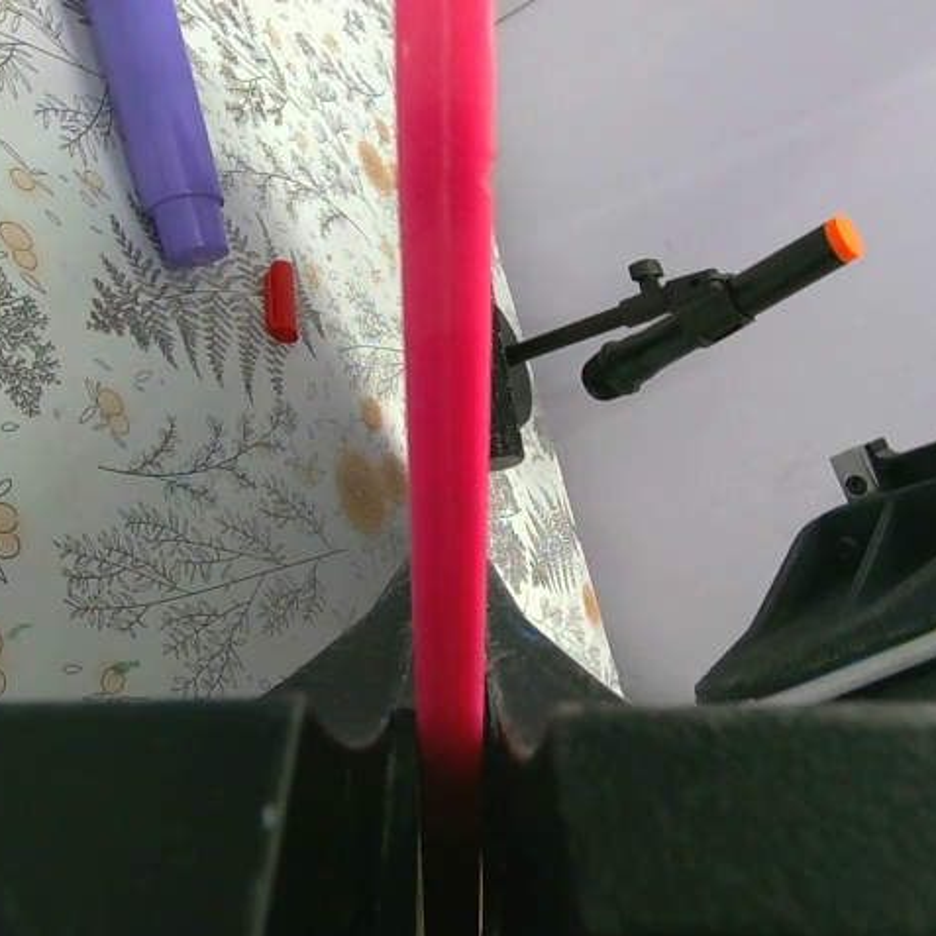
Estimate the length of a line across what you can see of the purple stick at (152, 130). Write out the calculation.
Actual size ≈ 3.1 cm
Opposite edges: (124, 138), (202, 118)
Apparent size = √((202 - 124)² + (138 - 118)²) = 81 px
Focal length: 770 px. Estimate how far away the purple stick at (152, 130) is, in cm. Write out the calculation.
Distance = focal length × actual size / apparent size = 770 × 3.1 / 81 = 29.5 cm
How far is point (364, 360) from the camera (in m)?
0.439
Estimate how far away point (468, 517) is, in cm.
6.2
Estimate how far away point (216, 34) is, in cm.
39.6
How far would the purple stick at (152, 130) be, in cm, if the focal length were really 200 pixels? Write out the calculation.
Distance = focal length × actual size / apparent size = 200 × 3.1 / 81 = 7.7 cm
